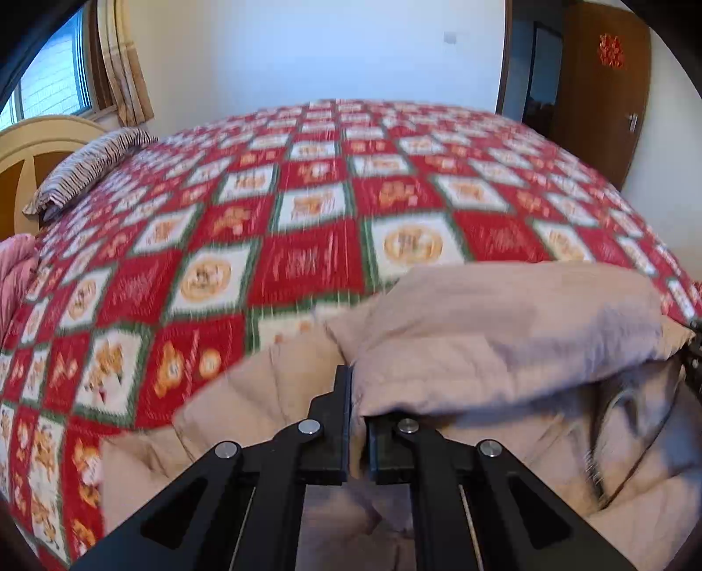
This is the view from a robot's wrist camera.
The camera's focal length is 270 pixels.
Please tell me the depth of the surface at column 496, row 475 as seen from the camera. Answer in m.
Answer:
0.051
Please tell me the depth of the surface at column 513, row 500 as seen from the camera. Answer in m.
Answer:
0.042
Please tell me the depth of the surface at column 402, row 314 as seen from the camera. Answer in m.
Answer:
0.122
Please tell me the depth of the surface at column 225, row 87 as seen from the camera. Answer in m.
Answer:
1.146
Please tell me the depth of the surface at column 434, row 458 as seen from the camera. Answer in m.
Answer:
0.061
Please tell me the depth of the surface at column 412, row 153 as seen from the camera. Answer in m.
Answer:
0.382
